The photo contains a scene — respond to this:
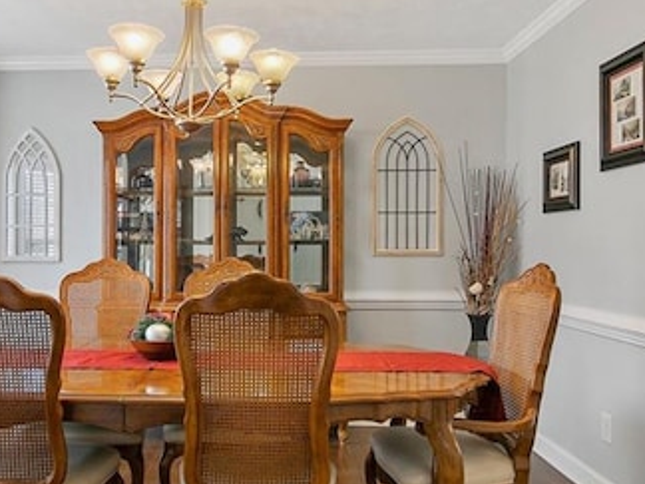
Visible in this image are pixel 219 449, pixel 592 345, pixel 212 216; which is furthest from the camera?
pixel 212 216

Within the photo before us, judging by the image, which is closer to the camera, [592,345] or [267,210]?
[592,345]

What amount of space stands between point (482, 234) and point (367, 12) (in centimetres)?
159

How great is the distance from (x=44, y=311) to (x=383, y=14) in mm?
2671

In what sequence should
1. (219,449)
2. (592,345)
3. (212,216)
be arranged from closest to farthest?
(219,449) < (592,345) < (212,216)

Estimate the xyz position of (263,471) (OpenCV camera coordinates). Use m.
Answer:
(-0.16, 0.62, 1.72)

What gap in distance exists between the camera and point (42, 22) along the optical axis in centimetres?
352

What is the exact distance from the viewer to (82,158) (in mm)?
4191

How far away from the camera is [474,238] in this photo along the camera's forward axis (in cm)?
430

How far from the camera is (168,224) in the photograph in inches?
152

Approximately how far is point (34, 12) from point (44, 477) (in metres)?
2.68

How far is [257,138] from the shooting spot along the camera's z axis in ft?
12.9

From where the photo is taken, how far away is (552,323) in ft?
6.93

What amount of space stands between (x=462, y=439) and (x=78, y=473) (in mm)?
1314

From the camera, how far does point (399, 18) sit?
3.66 meters

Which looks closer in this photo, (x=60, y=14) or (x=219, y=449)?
(x=219, y=449)

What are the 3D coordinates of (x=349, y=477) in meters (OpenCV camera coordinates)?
(0.13, 1.24, 3.38)

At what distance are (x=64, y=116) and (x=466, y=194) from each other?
2773 mm

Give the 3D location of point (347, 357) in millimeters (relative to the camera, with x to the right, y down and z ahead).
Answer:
(85, 437, 2429)

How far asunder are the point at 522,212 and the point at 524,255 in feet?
0.90

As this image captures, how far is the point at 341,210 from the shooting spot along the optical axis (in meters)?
4.00

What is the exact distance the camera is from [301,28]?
376cm

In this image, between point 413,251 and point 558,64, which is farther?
point 413,251
